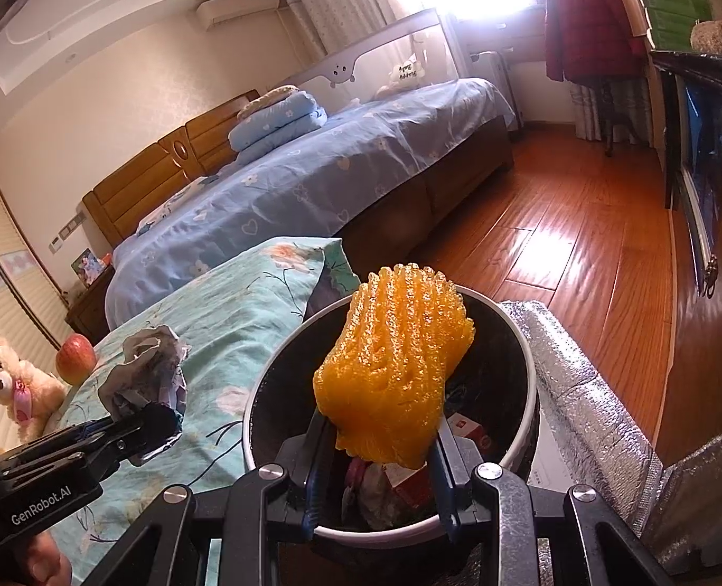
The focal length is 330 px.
From the lens, the spot at pixel (106, 358) is about 424 millimetres away.
Taking depth into account, the spot at pixel (447, 338) and the spot at pixel (373, 237) are 867 millimetres apart.
Measured from the camera, the spot at pixel (373, 237) is 952 millimetres away.
Of the two, the spot at pixel (591, 125) and the spot at pixel (126, 321), the farther is the spot at pixel (591, 125).
In this image, the depth of the spot at pixel (447, 338) is roughly 103 millimetres.
The z-distance from the camera to the spot at pixel (250, 234) is 683 millimetres.
Measured in 3D, the distance from the spot at pixel (126, 321) to the spot at pixel (106, 358) is 140 millimetres.
